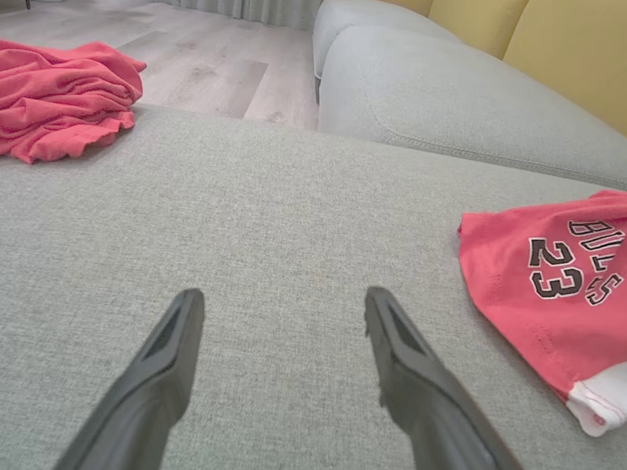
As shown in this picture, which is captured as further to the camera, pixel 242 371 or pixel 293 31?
pixel 293 31

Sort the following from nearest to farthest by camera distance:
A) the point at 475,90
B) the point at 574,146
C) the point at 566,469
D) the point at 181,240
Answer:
the point at 566,469
the point at 181,240
the point at 574,146
the point at 475,90

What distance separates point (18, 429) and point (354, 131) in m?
0.66

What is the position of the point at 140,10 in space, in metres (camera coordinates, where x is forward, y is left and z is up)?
(2.919, 1.227, 1.595)

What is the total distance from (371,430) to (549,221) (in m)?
0.17

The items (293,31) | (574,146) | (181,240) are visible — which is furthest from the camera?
(293,31)

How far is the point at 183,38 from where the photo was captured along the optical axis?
7.922 ft

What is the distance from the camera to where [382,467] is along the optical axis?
0.15 metres

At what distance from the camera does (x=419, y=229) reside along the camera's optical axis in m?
0.28

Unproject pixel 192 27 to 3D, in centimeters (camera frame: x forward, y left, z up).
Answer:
(271.0, 78.8, 135.2)

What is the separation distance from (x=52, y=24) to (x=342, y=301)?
267.9 centimetres

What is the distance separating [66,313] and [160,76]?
1.81m

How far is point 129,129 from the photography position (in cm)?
34.6

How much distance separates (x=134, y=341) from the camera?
0.555ft

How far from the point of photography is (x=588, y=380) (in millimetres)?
190

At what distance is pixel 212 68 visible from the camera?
1984 mm

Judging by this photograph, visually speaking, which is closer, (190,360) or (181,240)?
(190,360)

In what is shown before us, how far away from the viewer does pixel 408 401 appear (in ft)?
0.26

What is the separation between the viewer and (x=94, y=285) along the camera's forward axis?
189mm

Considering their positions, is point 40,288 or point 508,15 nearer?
point 40,288

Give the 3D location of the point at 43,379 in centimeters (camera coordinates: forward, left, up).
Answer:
(14.9, 10.6, -5.7)

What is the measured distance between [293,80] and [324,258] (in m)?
1.99

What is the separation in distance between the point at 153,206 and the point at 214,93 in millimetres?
1558
